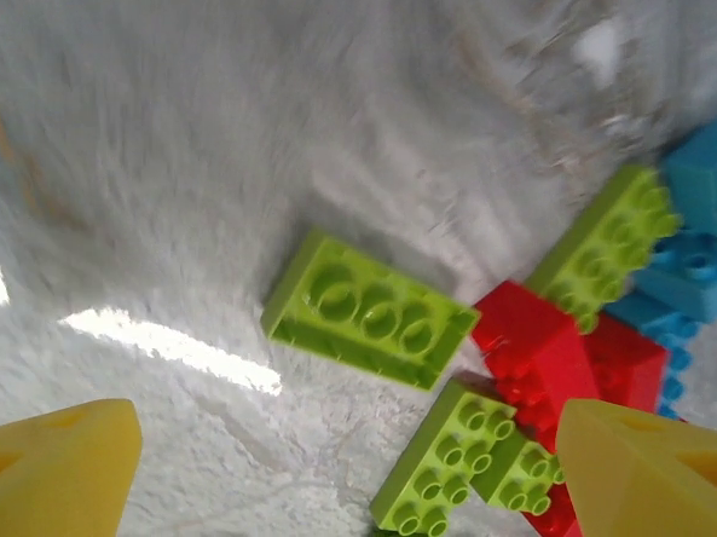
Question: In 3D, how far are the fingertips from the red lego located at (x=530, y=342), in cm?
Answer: 8.0 centimeters.

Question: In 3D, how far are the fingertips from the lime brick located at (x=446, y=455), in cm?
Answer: 9.6 centimeters.

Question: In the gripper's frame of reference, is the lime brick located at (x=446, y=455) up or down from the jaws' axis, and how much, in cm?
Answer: Down 7.0 centimeters.

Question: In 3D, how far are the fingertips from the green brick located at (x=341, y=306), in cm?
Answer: 4.7 centimeters.

